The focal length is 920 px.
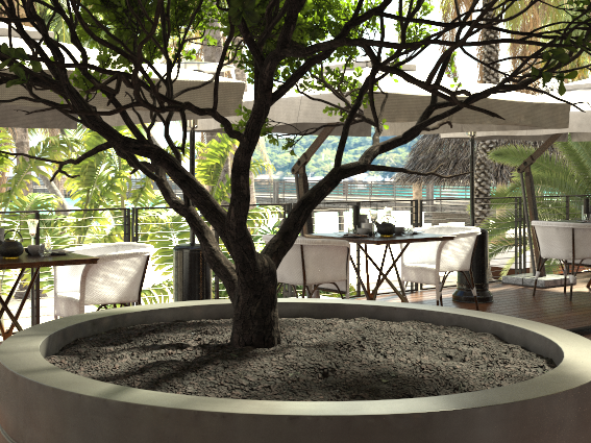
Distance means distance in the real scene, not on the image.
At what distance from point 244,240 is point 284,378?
1.34 feet

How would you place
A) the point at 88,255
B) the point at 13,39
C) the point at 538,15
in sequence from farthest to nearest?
the point at 538,15 > the point at 88,255 > the point at 13,39

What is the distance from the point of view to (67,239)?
13186 mm

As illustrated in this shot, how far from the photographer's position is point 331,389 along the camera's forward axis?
2127mm

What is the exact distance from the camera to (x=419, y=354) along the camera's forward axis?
2.48 metres

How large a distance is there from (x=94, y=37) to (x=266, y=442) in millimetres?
832

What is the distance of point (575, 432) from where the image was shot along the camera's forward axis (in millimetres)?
2075

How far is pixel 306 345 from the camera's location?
8.20 feet

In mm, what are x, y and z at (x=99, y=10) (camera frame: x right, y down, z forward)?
(-762, -819, 3517)

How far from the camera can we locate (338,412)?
5.99 ft

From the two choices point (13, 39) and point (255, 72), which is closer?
point (255, 72)

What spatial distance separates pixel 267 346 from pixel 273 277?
0.60 feet

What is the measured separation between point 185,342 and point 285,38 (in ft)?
3.41

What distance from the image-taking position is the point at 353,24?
2024 millimetres

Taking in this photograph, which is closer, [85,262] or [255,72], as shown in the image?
[255,72]

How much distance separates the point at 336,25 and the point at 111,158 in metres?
11.4

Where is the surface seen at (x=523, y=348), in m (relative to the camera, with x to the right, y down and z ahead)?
(0.66, 0.37, 2.76)

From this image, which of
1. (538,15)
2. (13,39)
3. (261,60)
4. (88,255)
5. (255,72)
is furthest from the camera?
(538,15)

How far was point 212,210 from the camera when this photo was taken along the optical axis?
2551 mm

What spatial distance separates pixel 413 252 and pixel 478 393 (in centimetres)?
673

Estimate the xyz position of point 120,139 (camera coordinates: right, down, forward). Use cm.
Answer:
(-48, -23, 250)

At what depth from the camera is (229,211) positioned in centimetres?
236

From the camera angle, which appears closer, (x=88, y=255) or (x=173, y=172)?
(x=173, y=172)
